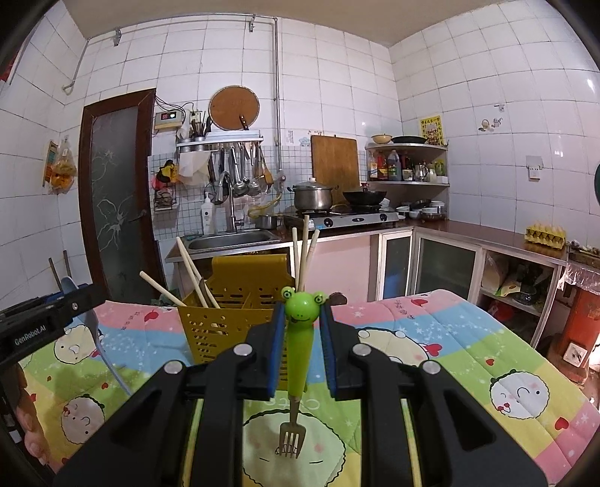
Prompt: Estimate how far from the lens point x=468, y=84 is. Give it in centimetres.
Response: Depth: 116.3 cm.

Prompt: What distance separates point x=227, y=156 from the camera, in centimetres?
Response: Roughly 140.1 cm from the viewpoint.

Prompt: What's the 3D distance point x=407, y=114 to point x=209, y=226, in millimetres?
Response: Close to 2137 mm.

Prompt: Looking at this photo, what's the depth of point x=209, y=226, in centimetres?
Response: Approximately 145.7 cm.

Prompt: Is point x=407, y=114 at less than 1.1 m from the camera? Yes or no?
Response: no

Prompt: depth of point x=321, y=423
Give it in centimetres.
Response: It's about 20.4 cm away.

